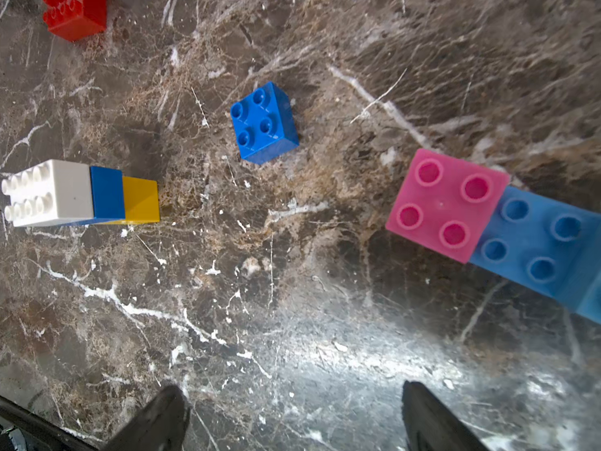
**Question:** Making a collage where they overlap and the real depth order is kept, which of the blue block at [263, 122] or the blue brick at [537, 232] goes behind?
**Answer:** the blue block

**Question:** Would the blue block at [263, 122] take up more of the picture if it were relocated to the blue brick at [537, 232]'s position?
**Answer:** yes

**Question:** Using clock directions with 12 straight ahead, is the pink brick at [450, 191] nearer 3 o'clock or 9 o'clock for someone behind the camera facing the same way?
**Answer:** 3 o'clock

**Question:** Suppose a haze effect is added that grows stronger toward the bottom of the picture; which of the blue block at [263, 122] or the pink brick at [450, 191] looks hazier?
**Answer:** the pink brick

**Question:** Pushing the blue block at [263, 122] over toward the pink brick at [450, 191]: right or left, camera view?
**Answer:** right

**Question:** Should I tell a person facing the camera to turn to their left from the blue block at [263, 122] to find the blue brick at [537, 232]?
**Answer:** yes

